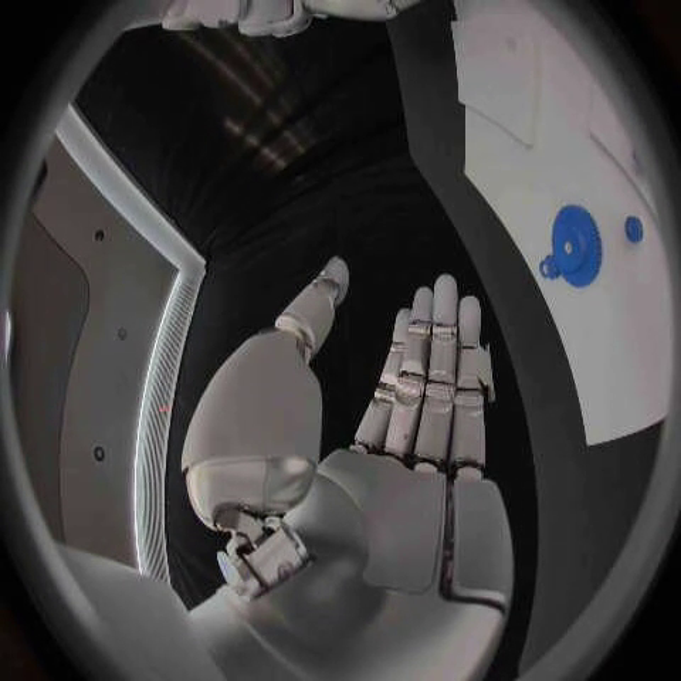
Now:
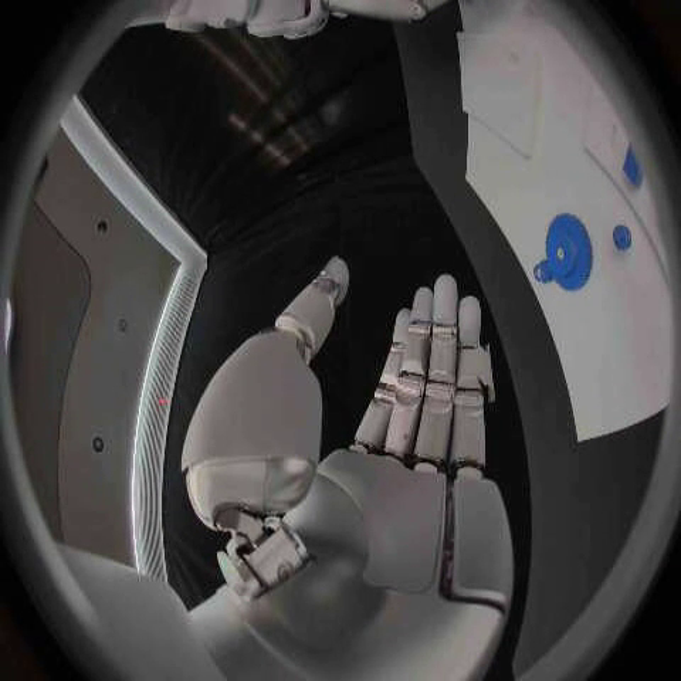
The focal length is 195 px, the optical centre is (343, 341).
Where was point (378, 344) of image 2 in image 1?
[377, 343]
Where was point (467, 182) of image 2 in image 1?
[466, 177]
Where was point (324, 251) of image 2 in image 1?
[323, 252]
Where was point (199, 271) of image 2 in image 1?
[198, 277]
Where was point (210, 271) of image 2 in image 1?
[209, 277]
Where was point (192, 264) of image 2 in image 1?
[190, 271]
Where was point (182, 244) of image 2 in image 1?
[180, 251]
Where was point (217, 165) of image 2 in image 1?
[214, 170]
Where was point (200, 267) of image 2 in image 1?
[199, 273]
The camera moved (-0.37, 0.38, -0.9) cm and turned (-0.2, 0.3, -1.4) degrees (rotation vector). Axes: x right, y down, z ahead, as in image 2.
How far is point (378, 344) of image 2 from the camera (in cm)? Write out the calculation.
In image 1: (377, 343)
Lens distortion: small
With the camera's turn undone = (377, 343) rotated by (0.2, -0.3, 1.4) degrees = (376, 343)
Disparity in x = 376 - 378 = -2 px, too small to triangulate
Depth by eye ~ 69.5 cm
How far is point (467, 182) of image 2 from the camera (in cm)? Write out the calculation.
In image 1: (466, 177)
Lens distortion: too large to triangulate
Depth by eye ~ 25.8 cm
